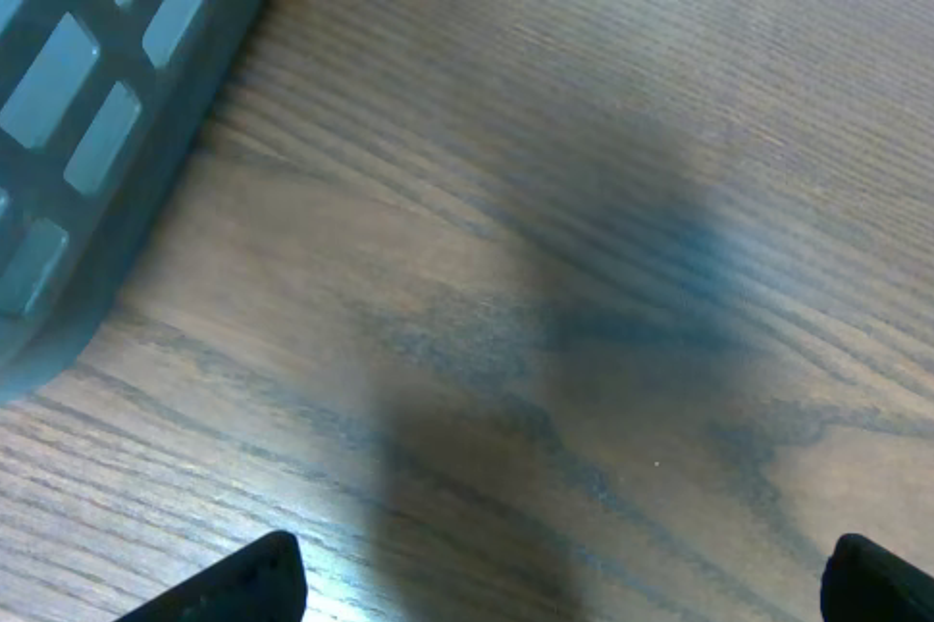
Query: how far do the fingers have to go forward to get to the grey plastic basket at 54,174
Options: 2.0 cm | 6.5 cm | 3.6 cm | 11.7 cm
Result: 6.5 cm
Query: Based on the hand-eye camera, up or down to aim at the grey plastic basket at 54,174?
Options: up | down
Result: up
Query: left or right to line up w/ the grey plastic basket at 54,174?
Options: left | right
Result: left
